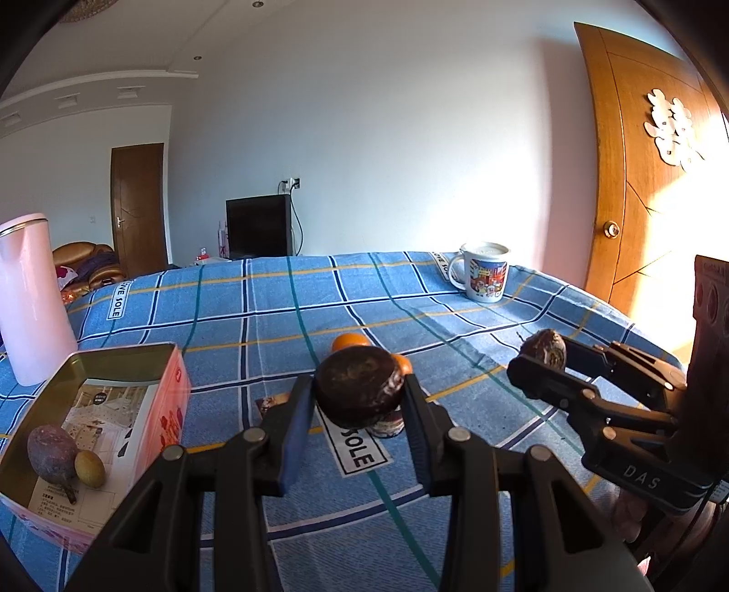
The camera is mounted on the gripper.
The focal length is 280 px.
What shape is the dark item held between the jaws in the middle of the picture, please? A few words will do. Round and slightly flattened
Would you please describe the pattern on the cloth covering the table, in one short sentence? The cloth has a checked pattern of crossing lines on a blue background.
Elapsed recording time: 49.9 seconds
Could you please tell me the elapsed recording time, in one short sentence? The elapsed recording time is 49.9 seconds.
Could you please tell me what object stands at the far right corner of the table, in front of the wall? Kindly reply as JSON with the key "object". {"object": "mug"}
How wide is the dark brown round fruit at (360, 386) from the gripper's point of view? Answer in centimeters. 3.7 cm
